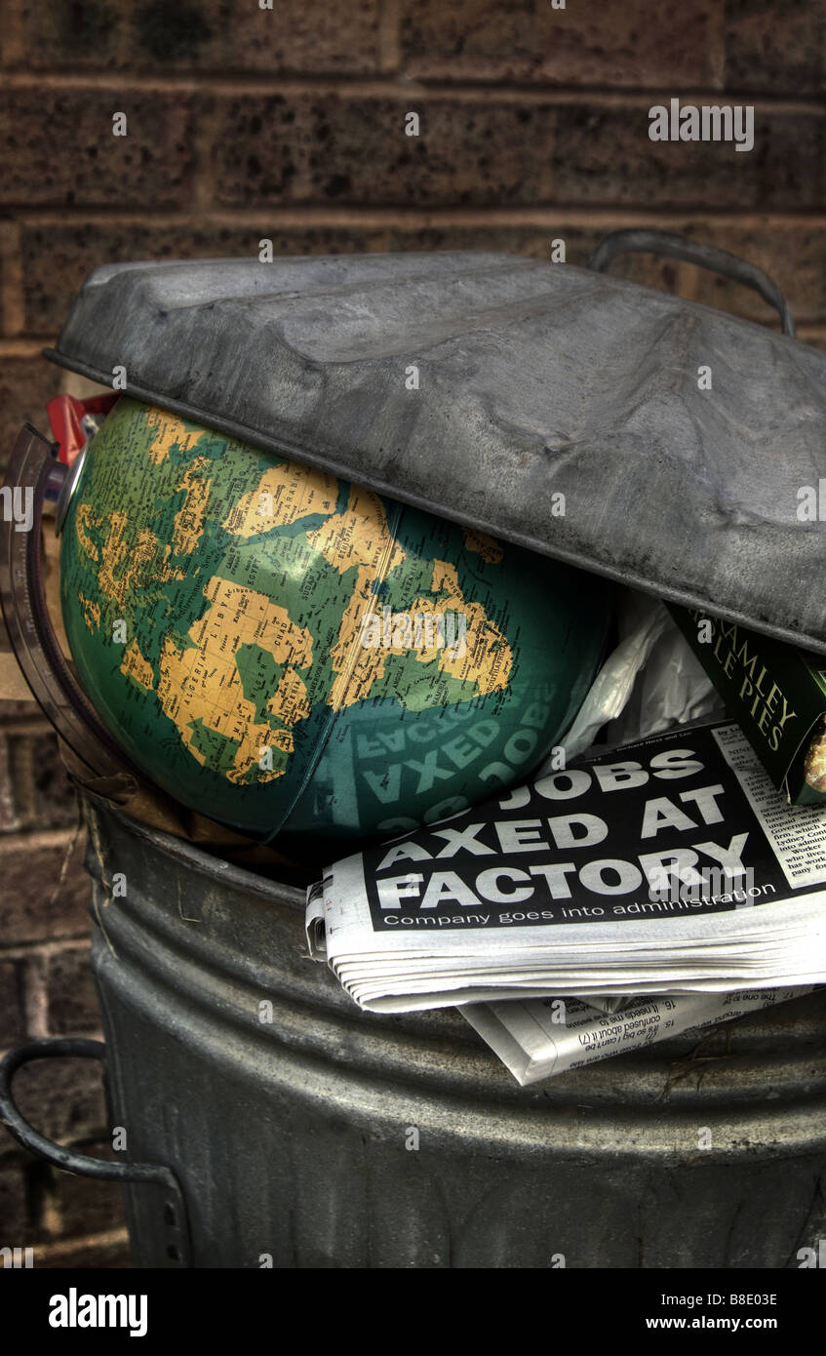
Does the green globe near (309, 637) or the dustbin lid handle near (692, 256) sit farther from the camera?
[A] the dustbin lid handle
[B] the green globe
A
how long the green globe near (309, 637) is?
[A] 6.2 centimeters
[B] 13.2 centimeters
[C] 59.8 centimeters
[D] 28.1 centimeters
D
